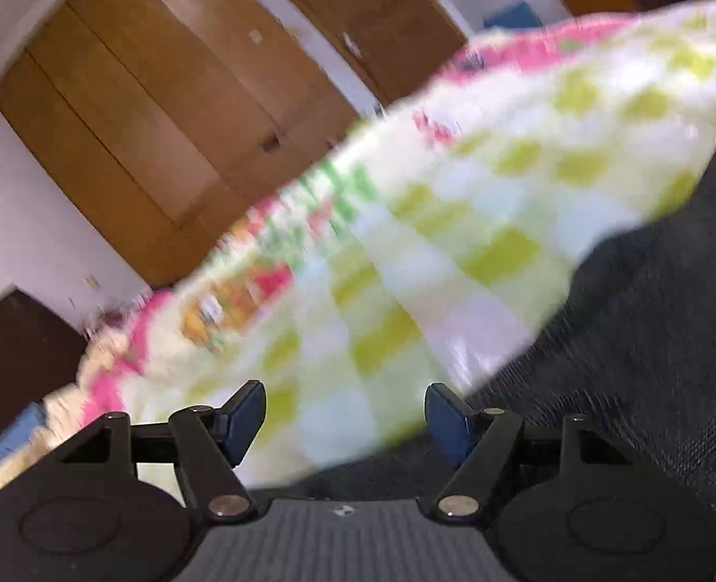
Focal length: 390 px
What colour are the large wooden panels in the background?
The wooden panels are brown.
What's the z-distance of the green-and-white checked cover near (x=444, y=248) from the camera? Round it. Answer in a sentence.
Looking through the camera, the green-and-white checked cover near (x=444, y=248) is about 33 cm away.
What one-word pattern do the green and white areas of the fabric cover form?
Checked
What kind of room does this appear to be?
A bedroom
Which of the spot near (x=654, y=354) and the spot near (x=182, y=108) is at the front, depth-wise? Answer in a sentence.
Between the spot near (x=182, y=108) and the spot near (x=654, y=354), the nearer to the camera turns out to be the spot near (x=654, y=354).
